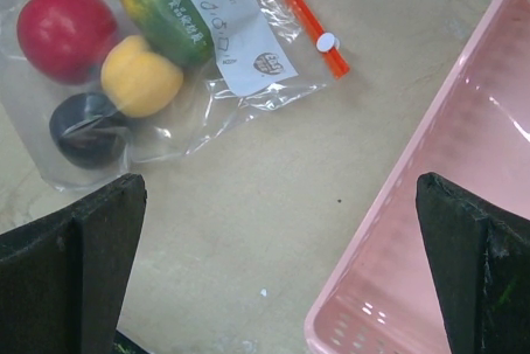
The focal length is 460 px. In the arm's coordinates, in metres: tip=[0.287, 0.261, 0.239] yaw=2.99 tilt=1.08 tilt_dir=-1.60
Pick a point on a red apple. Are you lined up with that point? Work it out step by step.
Red apple: at (67, 26)
Spot straight below the gripper: (348, 200)
Error right in the image ≈ -0.213 m
Error up in the image ≈ 0.138 m
Image right, in the arm's axes = (cos(yaw), sin(yaw)) = (cos(2.99), sin(2.99)) = (-0.989, 0.151)
Image up, in the arm's axes = (-sin(yaw), cos(yaw)) = (-0.151, -0.989)
Move = error right · image right + error up · image up = -0.213 · (-0.989, 0.151) + 0.138 · (-0.151, -0.989) = (0.190, -0.169) m
Target = tip + move = (0.287, 0.261) + (0.190, -0.169) = (0.477, 0.092) m
Distance to move = √(0.190² + (-0.169)²) = 0.254 m
Lined up (within 0.02 m)? 0.254 ≥ 0.02, so no
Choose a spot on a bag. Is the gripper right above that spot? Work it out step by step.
Bag: at (162, 32)
Spot straight below the gripper: (348, 200)
Error right in the image ≈ -0.132 m
Error up in the image ≈ 0.128 m
Image right, in the arm's axes = (cos(yaw), sin(yaw)) = (cos(2.99), sin(2.99)) = (-0.989, 0.151)
Image up, in the arm's axes = (-sin(yaw), cos(yaw)) = (-0.151, -0.989)
Move = error right · image right + error up · image up = -0.132 · (-0.989, 0.151) + 0.128 · (-0.151, -0.989) = (0.111, -0.147) m
Target = tip + move = (0.287, 0.261) + (0.111, -0.147) = (0.398, 0.114) m
Distance to move = √(0.111² + (-0.147)²) = 0.184 m
Lined up (within 0.02 m)? 0.184 ≥ 0.02, so no
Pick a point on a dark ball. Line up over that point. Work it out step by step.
Dark ball: at (90, 131)
Spot straight below the gripper: (348, 200)
Error right in the image ≈ -0.195 m
Error up in the image ≈ 0.054 m
Image right, in the arm's axes = (cos(yaw), sin(yaw)) = (cos(2.99), sin(2.99)) = (-0.989, 0.151)
Image up, in the arm's axes = (-sin(yaw), cos(yaw)) = (-0.151, -0.989)
Move = error right · image right + error up · image up = -0.195 · (-0.989, 0.151) + 0.054 · (-0.151, -0.989) = (0.185, -0.083) m
Target = tip + move = (0.287, 0.261) + (0.185, -0.083) = (0.472, 0.178) m
Distance to move = √(0.185² + (-0.083)²) = 0.203 m
Already lined up (within 0.02 m)? 0.203 ≥ 0.02, so no
